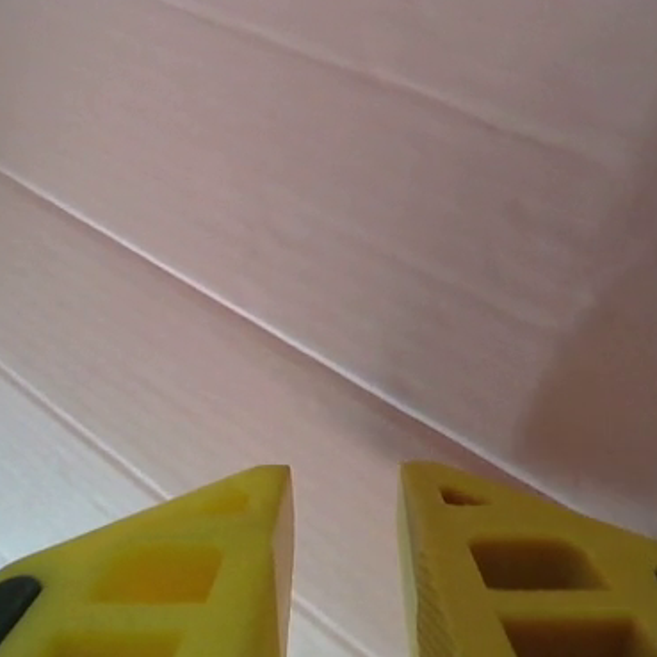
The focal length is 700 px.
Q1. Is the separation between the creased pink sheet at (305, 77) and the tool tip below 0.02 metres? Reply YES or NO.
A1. NO

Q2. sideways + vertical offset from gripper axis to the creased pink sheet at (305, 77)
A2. 0.005 metres left, 0.050 metres up

